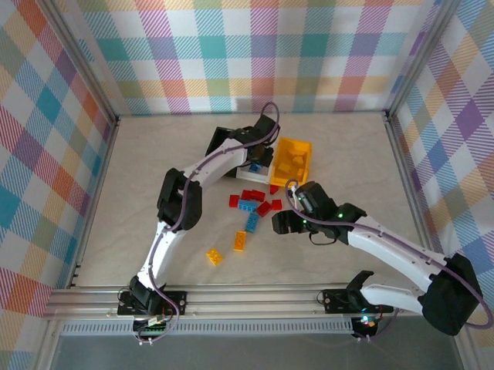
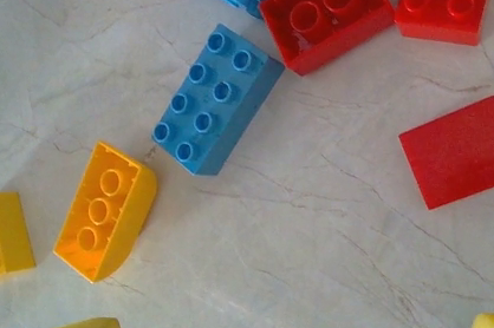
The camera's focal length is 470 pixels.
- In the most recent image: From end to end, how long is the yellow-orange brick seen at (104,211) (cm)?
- approximately 6.4 cm
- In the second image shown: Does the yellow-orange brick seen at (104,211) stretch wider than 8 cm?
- no
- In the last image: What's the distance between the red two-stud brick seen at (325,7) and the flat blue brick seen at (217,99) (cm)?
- approximately 6.0 cm
